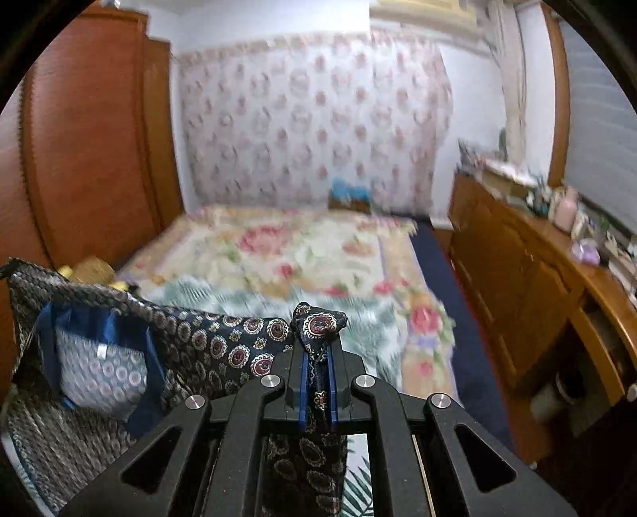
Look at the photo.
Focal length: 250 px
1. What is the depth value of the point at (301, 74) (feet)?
4.8 feet
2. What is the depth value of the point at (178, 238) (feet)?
4.1 feet
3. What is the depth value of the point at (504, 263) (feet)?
3.7 feet
